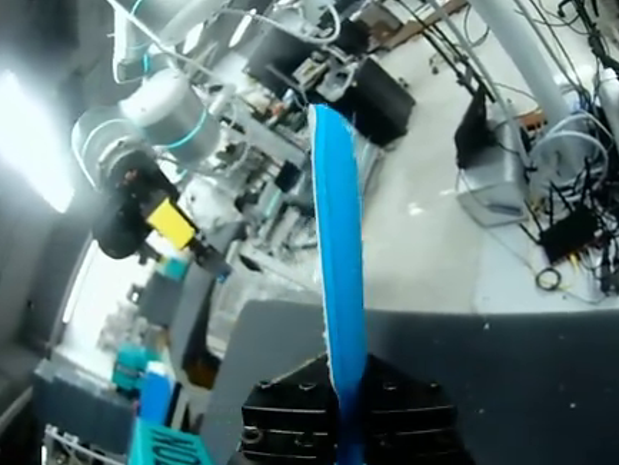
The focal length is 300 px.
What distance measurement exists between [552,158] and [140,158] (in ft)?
3.271

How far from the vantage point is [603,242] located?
531 millimetres

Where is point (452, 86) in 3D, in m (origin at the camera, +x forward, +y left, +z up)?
(1.795, -0.977, 1.058)

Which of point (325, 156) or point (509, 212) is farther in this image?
point (509, 212)

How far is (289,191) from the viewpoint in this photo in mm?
2379

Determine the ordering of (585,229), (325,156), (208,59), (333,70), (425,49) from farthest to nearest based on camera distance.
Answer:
(208,59) → (425,49) → (333,70) → (585,229) → (325,156)

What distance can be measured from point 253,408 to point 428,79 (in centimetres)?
265.0

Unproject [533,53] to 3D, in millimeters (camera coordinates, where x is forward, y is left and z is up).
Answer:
(500, -538, 466)

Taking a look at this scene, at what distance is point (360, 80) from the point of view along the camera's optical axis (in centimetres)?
182.8

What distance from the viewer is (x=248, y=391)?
47.9cm

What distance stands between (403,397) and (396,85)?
7.732 ft

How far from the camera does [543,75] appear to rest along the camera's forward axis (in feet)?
1.730

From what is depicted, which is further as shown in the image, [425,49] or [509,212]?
[425,49]

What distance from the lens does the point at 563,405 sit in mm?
117

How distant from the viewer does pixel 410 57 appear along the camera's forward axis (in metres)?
2.689

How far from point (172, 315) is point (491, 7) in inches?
92.86

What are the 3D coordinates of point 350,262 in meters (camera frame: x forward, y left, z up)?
(0.078, -0.011, -0.008)

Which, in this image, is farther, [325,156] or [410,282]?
[410,282]

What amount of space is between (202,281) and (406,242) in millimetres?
1047

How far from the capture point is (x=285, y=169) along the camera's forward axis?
2.391 m

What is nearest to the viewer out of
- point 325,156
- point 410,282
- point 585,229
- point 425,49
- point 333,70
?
point 325,156

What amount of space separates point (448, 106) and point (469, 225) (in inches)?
40.42

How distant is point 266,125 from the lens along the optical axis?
2.127 m
